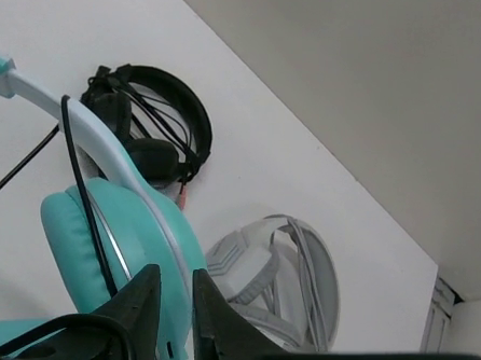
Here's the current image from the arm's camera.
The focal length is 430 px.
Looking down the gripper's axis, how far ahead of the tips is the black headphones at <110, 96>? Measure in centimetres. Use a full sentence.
Projected onto the approach axis, the distance from the fingertips to the black headphones at <110, 96> comes to 32.7 cm.
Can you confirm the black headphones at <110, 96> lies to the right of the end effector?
No.
